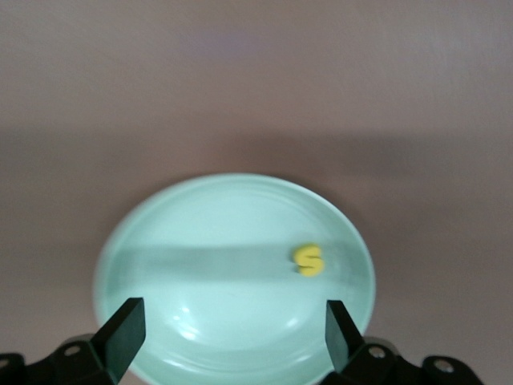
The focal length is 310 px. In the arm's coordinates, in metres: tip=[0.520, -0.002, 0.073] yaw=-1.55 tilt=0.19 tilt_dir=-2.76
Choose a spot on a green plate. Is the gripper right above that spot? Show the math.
Green plate: pixel (205, 249)
Going straight down, the gripper lands at: (236, 246)
Error right in the picture ~ -0.023 m
Error up in the picture ~ -0.001 m
Picture right, in the arm's axes = (cos(yaw), sin(yaw)) = (cos(-1.55), sin(-1.55)) = (0.021, -1.000)
Picture up, in the arm's axes = (-sin(yaw), cos(yaw)) = (1.000, 0.021)
Move = error right * picture right + error up * picture up = -0.023 * (0.021, -1.000) + (-0.001) * (1.000, 0.021) = (-0.001, 0.023) m
Target = tip + move = (0.520, -0.002) + (-0.001, 0.023) = (0.519, 0.021) m
Length of the move = sqrt((-0.001)**2 + 0.023**2) = 0.023 m
Lined up (within 0.02 m)? 0.023 >= 0.02, so no
